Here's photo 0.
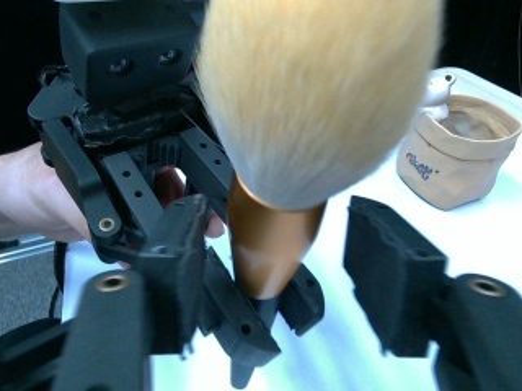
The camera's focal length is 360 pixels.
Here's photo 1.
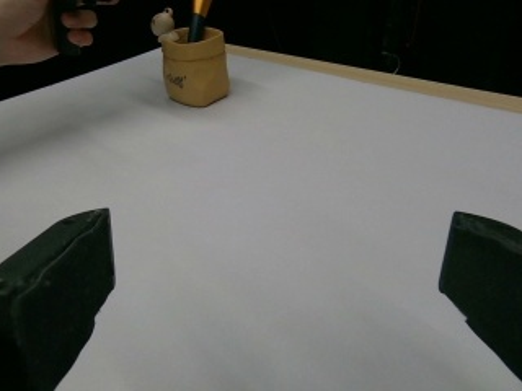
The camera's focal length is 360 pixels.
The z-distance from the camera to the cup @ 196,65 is 40.2 cm.
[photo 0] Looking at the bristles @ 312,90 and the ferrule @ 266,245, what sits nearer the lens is the bristles.
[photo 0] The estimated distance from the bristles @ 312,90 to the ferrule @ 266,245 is 3.8 cm.
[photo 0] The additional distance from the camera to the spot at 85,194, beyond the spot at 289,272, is 3.1 cm.
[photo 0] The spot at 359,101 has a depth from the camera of 5.6 cm.
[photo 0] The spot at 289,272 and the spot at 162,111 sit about 9.5 cm from each other.
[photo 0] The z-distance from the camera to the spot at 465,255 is 29.4 cm.
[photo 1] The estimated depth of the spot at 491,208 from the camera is 25.6 cm.
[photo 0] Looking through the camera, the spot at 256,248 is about 8.2 cm away.
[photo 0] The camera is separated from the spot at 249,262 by 8.7 cm.
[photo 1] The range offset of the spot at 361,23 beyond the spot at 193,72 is 116.6 cm.
